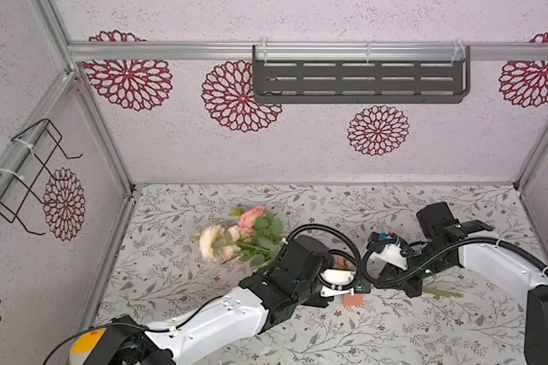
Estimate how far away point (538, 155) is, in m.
1.178
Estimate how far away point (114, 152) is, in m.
1.159
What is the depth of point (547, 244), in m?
1.165
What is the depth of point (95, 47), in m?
0.938
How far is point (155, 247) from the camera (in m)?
1.103
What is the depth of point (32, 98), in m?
0.853
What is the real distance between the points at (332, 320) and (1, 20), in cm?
88.3
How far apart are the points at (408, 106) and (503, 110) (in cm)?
25.3
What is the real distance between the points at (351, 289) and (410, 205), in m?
0.536
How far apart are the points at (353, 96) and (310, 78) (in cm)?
10.6
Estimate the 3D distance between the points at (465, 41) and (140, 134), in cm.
85.0
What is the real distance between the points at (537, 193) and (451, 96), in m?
0.495
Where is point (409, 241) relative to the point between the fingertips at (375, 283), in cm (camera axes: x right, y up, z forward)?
5.4, 9.5, -8.3
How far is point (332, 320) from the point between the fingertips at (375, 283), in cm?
13.9
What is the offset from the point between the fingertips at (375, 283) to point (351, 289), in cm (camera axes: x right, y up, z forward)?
-7.1, 1.3, -17.5
